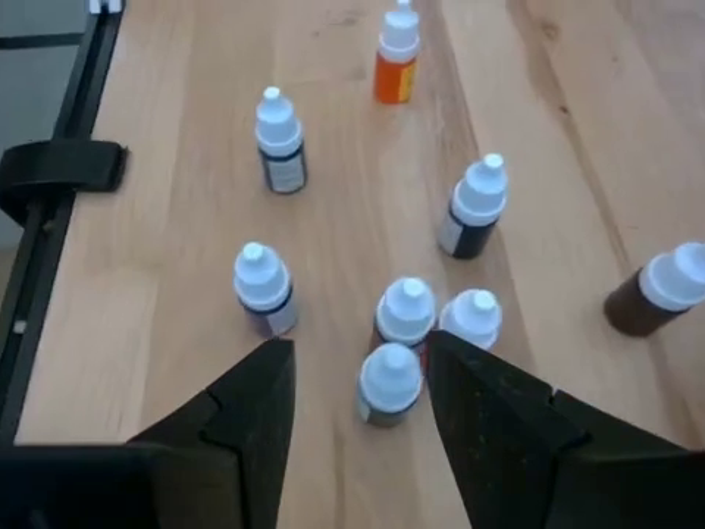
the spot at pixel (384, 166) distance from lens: 8.5 inches
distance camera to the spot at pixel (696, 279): 5.8 inches
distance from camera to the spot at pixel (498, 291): 7.4 inches
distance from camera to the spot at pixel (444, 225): 7.3 inches
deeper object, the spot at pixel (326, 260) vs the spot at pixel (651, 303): the spot at pixel (326, 260)
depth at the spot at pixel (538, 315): 7.2 inches
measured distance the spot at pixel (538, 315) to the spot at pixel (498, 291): 0.6 inches
